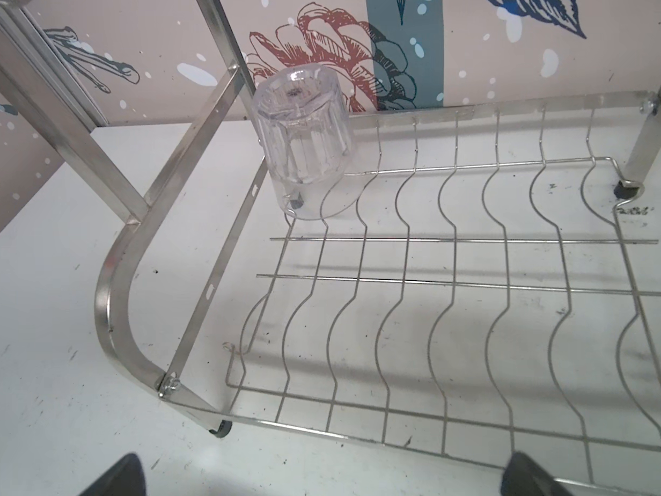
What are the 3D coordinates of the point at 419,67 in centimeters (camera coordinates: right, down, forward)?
(11.1, -20.9, 46.3)

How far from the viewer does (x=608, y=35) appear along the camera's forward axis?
0.385 m

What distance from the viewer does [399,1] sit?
1.381 feet

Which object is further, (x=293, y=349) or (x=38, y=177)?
(x=38, y=177)

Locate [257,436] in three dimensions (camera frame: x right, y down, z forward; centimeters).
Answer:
(-5.6, 13.5, 27.0)

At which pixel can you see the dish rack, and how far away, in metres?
(110, 305), 0.187 metres

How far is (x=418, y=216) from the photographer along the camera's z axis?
358mm

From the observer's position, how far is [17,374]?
14.28 inches

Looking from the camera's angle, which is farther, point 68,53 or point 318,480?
point 68,53

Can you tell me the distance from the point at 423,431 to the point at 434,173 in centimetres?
24.4

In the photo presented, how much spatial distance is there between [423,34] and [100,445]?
51.3 centimetres

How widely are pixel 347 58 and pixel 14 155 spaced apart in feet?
1.853

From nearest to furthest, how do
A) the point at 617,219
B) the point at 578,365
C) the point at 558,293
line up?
the point at 578,365
the point at 558,293
the point at 617,219

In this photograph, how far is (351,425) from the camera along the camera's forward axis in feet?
0.847

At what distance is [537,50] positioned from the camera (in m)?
0.412

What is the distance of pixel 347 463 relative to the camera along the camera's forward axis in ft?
0.801

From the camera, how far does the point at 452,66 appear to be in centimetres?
44.9

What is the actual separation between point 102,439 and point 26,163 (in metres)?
0.534
